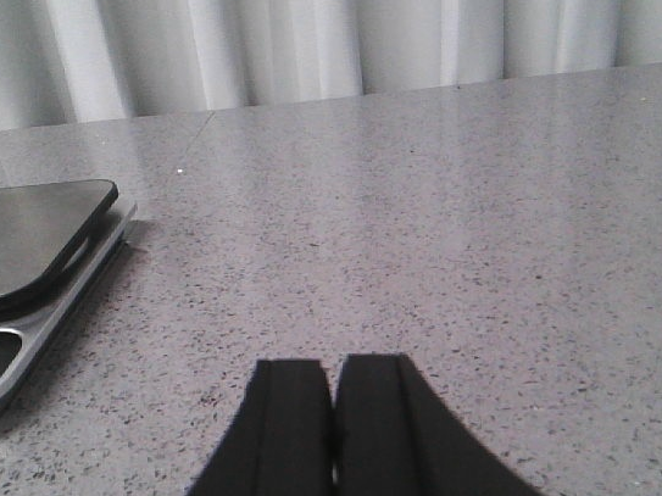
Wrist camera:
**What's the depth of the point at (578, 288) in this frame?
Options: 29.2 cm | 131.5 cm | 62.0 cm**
29.2 cm

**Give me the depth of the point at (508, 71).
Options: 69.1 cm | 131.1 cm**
69.1 cm

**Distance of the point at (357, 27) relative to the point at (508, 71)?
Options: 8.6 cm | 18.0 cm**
18.0 cm

